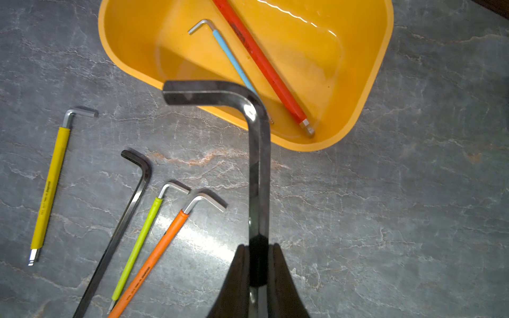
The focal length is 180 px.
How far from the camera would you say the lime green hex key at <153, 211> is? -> Approximately 8.2 inches
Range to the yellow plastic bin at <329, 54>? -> Approximately 8.4 inches
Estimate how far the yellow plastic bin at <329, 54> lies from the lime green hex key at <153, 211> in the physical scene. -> Approximately 10.7 inches
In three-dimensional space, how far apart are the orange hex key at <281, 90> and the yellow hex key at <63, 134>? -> Approximately 10.4 inches
